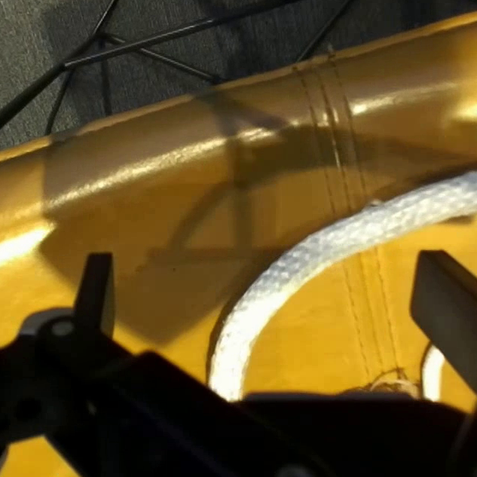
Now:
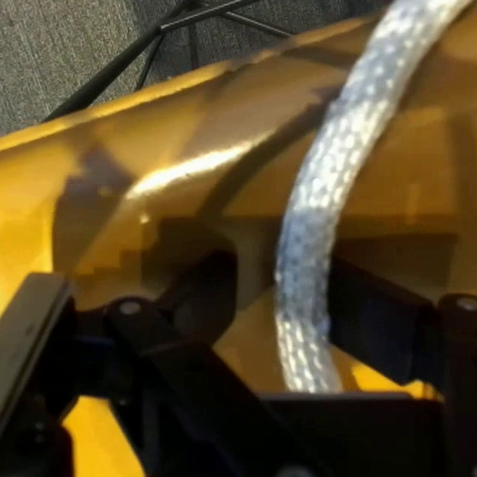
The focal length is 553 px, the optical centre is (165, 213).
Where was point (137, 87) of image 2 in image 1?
[53, 112]
